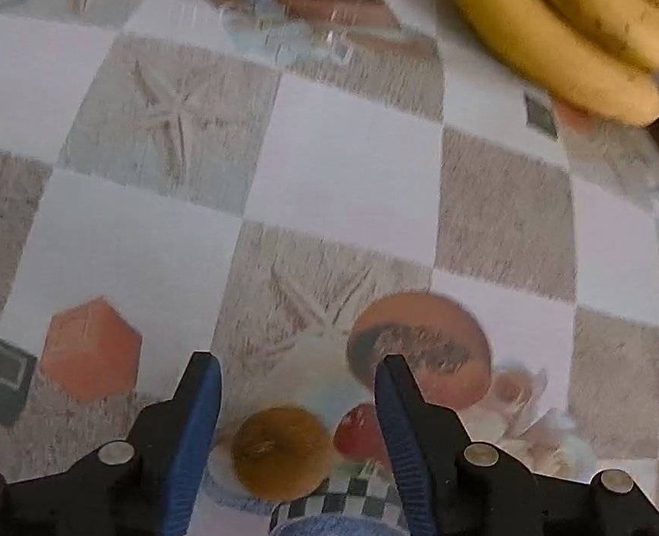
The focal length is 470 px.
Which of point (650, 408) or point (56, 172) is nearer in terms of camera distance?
point (56, 172)

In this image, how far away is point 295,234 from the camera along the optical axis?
151 millimetres

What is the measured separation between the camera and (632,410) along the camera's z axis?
0.548 ft

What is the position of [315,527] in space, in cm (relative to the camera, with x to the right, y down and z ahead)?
(-0.3, 7.8, 12.5)

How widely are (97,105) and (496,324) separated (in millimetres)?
162

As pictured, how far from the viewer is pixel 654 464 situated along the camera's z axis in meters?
0.163

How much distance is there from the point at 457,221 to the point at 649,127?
18.8 cm

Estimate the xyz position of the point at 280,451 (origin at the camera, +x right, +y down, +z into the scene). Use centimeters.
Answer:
(-1.2, 4.8, 11.5)

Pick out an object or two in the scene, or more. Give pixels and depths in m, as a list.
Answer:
- small brown-orange round fruit [282, 450]: 0.115 m

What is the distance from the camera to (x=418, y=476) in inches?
3.21

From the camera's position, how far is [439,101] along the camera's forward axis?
7.30 inches

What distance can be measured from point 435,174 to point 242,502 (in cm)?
13.1

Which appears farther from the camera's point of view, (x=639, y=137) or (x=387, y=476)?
(x=639, y=137)

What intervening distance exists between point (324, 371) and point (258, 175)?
67mm

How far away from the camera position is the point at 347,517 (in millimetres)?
128

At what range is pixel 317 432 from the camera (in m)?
0.121

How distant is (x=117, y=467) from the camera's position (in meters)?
0.071

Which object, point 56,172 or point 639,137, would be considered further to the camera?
point 639,137
